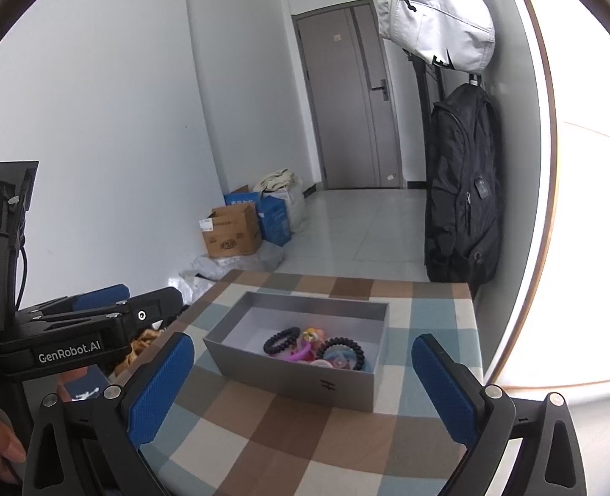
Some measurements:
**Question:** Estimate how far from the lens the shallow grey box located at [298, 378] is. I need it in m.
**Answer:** About 0.217 m.

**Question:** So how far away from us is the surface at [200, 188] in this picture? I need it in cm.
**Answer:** About 131.2 cm from the camera.

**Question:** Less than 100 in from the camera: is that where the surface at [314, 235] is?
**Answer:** Yes.

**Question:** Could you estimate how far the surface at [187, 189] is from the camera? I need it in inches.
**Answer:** Approximately 48.6 in.

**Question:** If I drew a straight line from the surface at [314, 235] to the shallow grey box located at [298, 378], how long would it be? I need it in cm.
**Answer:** Roughly 151.6 cm.

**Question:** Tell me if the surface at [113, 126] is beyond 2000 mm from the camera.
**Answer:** No.

